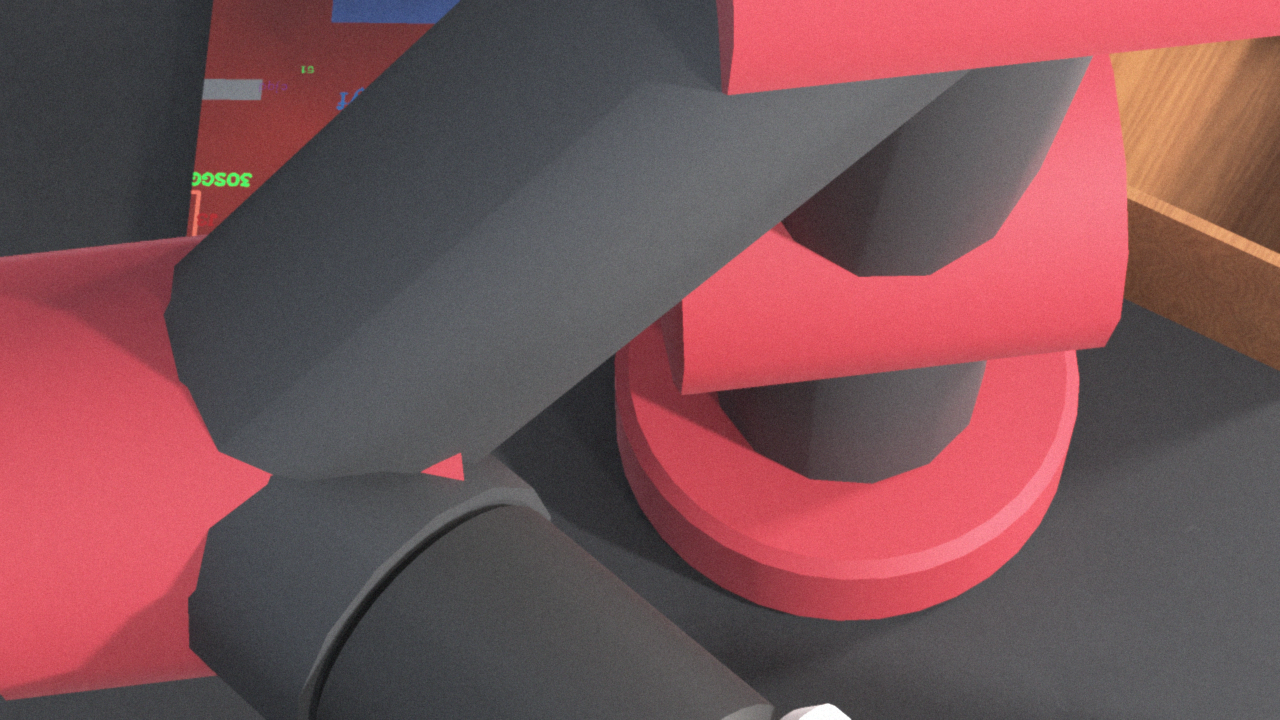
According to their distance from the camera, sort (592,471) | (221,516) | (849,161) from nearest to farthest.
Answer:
(849,161) → (221,516) → (592,471)

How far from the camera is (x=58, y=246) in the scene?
91.6 cm

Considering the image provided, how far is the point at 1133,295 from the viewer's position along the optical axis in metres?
0.901

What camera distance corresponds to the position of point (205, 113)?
92.8cm

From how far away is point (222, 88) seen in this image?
933mm

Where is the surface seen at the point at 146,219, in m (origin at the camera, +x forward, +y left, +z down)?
(0.921, 0.155, -0.044)

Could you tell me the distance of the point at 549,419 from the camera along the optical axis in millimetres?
885

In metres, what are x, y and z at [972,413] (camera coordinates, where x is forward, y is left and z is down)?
(0.844, -0.096, 0.015)

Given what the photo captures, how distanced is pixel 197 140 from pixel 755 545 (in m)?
0.232

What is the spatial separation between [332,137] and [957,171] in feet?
0.456

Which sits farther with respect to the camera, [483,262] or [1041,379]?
[1041,379]

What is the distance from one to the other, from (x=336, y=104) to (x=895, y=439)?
0.748 feet

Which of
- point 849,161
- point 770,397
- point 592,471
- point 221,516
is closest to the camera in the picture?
point 849,161

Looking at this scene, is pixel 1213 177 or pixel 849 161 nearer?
pixel 849 161

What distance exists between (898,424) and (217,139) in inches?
9.87

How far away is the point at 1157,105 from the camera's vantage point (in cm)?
93.8

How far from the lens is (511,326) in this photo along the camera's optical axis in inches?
23.91

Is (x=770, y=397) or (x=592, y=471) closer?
(x=770, y=397)

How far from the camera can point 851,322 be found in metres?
0.734

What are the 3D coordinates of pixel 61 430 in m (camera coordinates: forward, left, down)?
(0.639, 0.126, 0.015)

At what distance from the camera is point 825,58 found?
1.785 ft

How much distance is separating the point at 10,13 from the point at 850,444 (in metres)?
0.333

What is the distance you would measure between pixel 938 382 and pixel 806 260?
9.0cm
